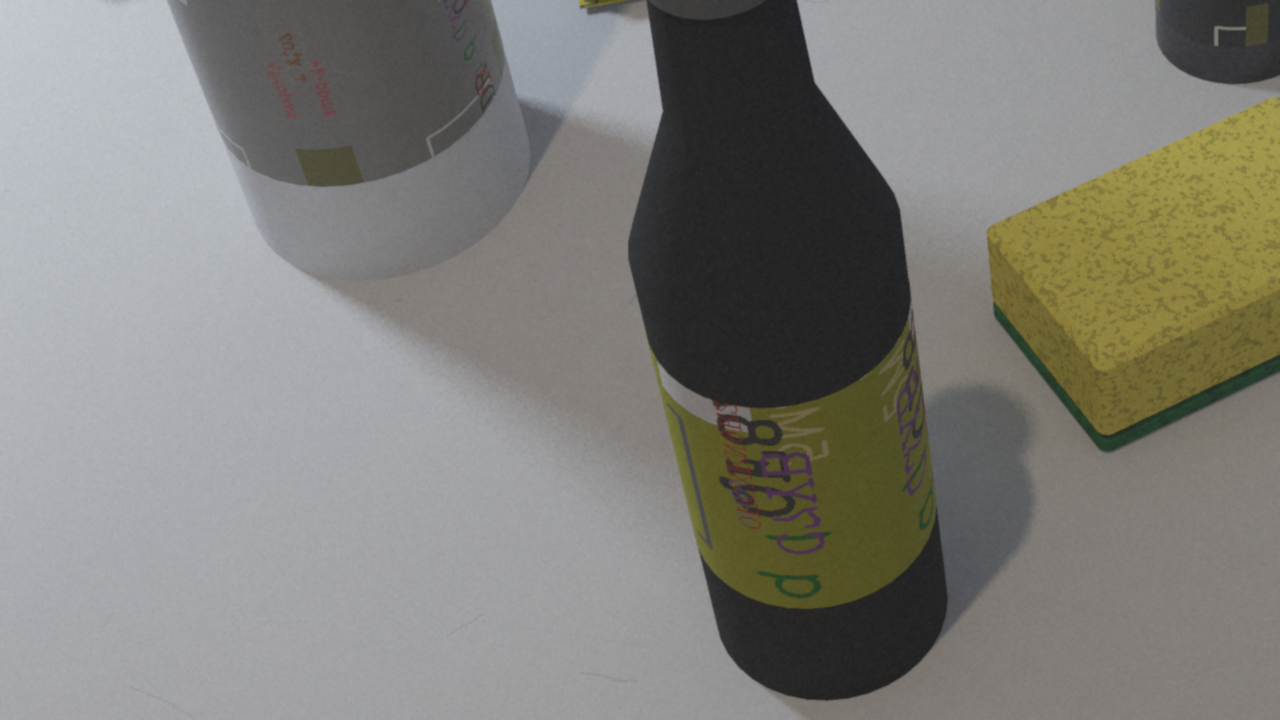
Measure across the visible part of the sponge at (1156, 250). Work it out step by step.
Actual span ≈ 6.8 cm
Edges: (1118, 167), (1223, 397)
Span in pixels = √((1223 - 1118)² + (397 - 167)²) = 253 px
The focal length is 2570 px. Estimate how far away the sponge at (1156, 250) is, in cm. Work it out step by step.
Depth = focal length · actual span / span in pixels = 2570 · 6.8 / 253 = 69.1 cm
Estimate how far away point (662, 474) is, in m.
0.697
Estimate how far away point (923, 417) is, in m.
0.596
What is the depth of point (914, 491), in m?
0.600
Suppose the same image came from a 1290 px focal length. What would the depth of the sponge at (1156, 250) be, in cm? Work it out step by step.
Depth = focal length · actual span / span in pixels = 1290 · 6.8 / 253 = 34.7 cm
